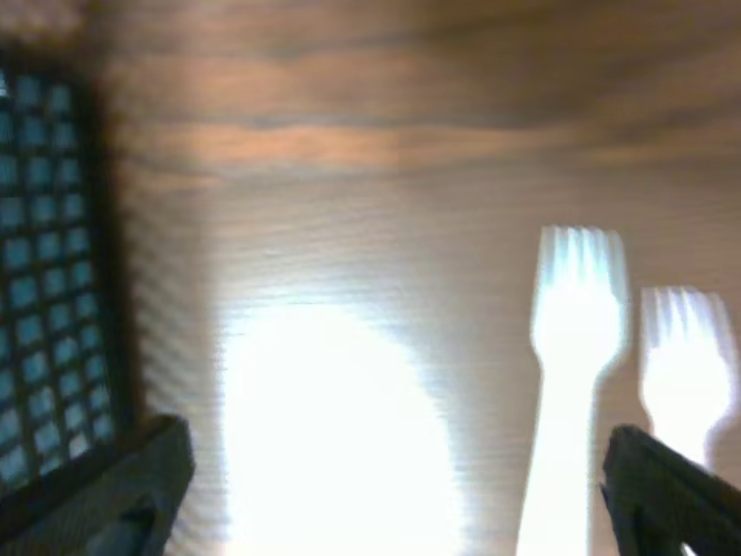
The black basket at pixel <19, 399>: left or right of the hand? Left.
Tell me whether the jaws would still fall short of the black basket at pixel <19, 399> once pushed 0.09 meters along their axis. No.
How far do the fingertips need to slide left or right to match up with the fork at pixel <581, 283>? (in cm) Right by 7.2 centimeters.
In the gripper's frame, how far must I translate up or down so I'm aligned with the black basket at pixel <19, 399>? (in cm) Down by 2.4 centimeters.
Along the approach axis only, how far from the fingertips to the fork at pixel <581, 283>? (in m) 0.104 meters.
